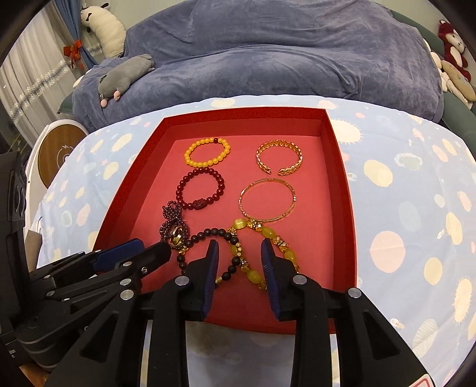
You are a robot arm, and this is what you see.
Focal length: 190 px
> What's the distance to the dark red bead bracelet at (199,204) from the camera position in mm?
203 mm
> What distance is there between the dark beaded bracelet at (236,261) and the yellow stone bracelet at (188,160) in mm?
158 mm
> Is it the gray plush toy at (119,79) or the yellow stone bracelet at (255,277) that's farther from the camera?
the gray plush toy
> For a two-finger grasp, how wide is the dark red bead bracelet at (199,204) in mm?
62 mm
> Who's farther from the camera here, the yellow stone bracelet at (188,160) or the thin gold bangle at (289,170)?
the yellow stone bracelet
